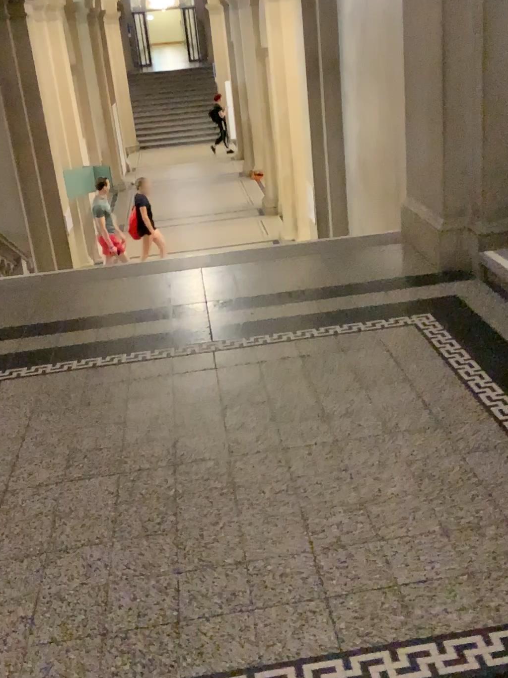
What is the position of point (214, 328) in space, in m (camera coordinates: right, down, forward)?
(-0.21, -0.06, 4.15)

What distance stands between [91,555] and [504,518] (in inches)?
49.8

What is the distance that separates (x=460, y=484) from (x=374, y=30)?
3.32 metres

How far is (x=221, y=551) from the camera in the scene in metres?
2.43

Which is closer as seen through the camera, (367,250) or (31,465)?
(31,465)

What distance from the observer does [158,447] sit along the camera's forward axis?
10.0 ft

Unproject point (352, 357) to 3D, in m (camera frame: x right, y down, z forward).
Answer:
(0.45, 0.09, 3.64)

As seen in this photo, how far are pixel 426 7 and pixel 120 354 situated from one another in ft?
8.51

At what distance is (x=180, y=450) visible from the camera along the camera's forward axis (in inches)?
119

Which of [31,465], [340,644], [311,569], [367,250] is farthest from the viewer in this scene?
[367,250]

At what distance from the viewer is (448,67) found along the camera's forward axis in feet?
14.1

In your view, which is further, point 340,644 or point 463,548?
point 463,548

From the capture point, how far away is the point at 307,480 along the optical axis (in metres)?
2.74

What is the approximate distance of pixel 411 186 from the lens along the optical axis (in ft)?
15.5

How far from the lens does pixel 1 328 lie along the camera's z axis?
14.6 feet

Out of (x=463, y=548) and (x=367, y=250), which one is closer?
(x=463, y=548)

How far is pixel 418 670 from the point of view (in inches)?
75.5

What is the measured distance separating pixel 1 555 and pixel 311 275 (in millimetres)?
2574

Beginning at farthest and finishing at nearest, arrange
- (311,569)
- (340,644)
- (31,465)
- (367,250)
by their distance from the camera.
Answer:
(367,250), (31,465), (311,569), (340,644)

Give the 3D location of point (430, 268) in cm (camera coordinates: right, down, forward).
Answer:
(102, -41, 456)

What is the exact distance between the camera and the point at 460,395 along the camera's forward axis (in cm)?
318

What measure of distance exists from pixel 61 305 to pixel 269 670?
3.13 meters

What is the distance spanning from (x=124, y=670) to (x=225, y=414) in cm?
135
